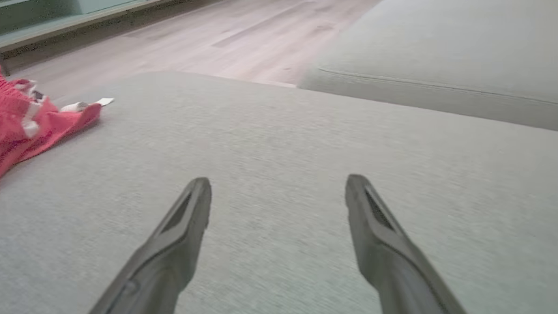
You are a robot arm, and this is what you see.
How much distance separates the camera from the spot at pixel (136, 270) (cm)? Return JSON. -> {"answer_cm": 7.3}
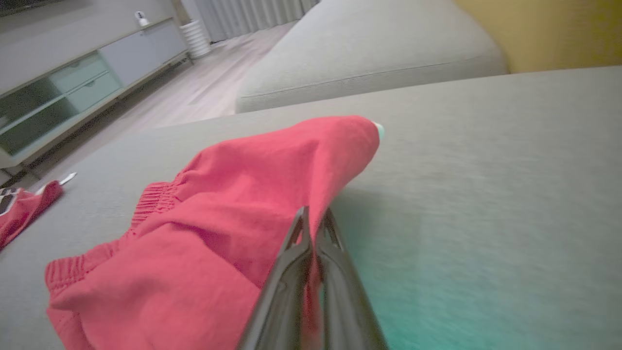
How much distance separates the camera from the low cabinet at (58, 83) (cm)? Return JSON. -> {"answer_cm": 155.7}
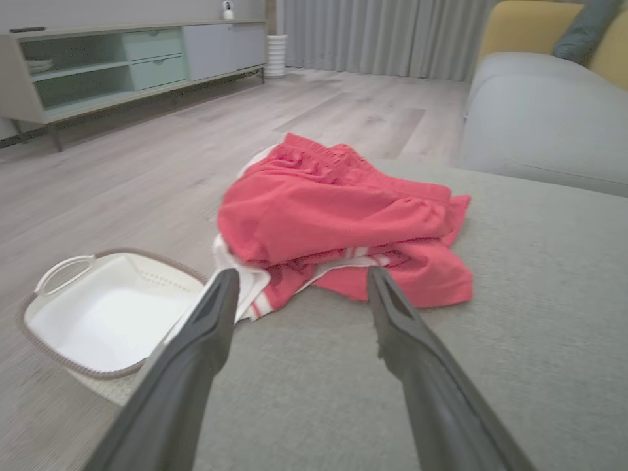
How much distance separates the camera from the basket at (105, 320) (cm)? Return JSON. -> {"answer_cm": 58.2}
